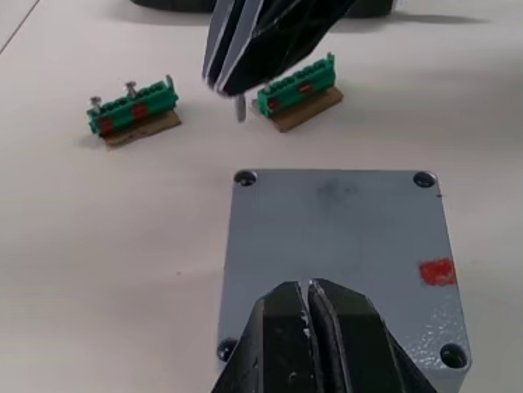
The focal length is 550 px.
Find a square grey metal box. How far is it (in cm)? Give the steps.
Location: (365, 231)
Endpoints: (225, 263), (457, 288)
Apparent span = sqrt((457 - 225)^2 + (288 - 263)^2) = 233 px
Real span ≈ 7.1 cm
Depth = focal length * real span / apparent span = 550 * 7.1 / 233 = 16.8 cm
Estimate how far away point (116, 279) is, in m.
0.248
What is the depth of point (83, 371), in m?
0.223
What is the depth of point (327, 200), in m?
0.186
